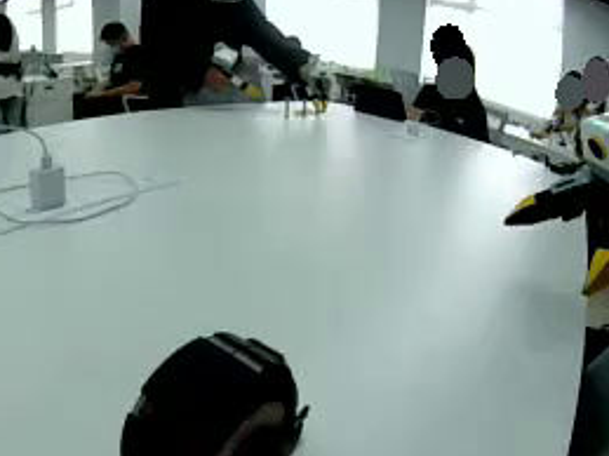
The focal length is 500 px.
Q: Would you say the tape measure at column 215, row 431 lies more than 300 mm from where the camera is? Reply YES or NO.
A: NO
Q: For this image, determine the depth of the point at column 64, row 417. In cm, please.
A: Approximately 25.8 cm
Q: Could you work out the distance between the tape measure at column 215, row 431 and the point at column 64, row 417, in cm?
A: Approximately 14.2 cm
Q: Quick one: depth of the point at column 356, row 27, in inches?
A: Approximately 233.7 in
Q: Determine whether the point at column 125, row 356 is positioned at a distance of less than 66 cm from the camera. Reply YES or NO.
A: YES
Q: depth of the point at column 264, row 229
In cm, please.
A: Approximately 60.3 cm
